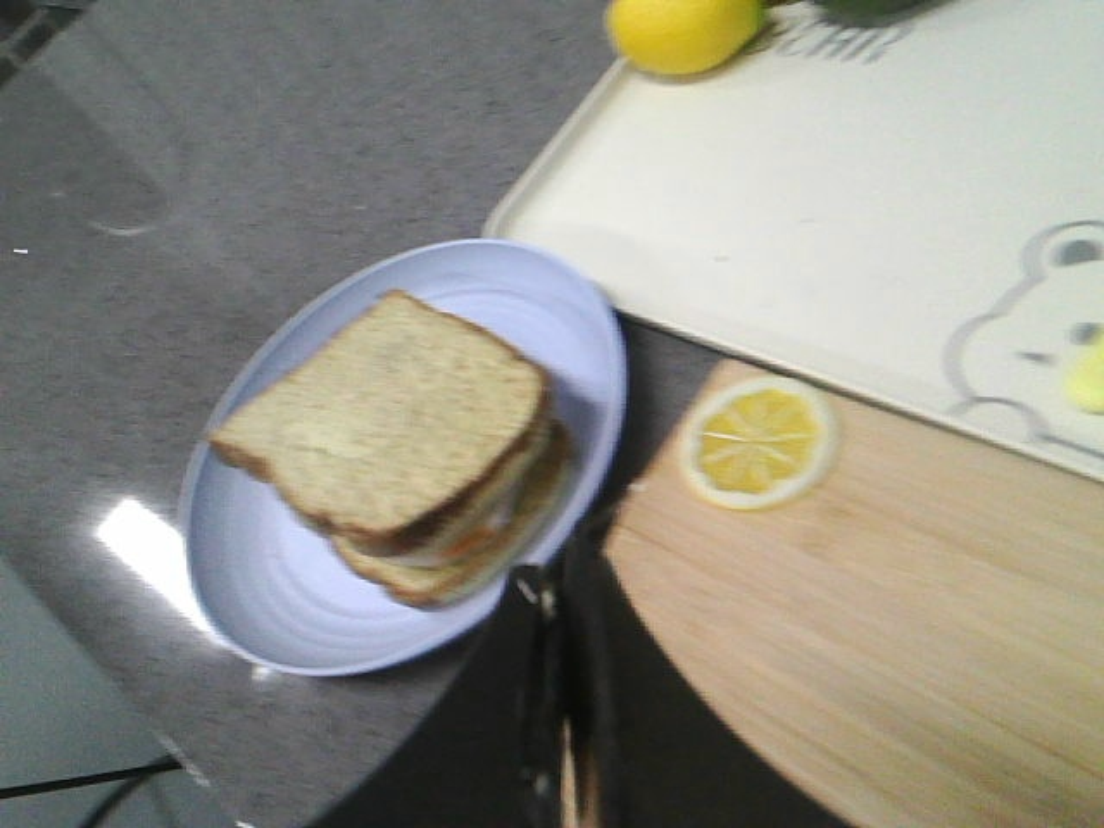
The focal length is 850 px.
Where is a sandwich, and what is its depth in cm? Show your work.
Pixel: (416, 444)
Endpoints: (326, 537), (497, 339)
Size in the image = √((497 - 326)² + (537 - 339)²) = 262 px
Actual size ≈ 10.5 cm
Distance from the camera = focal length × actual size / size in the image = 850 × 10.5 / 262 = 34.1 cm
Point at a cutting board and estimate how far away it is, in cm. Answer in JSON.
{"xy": [890, 628], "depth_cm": 27.8}
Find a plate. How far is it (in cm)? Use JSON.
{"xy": [278, 595], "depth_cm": 39.8}
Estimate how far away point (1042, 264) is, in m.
0.340
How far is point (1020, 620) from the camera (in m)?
0.266
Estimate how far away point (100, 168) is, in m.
0.704
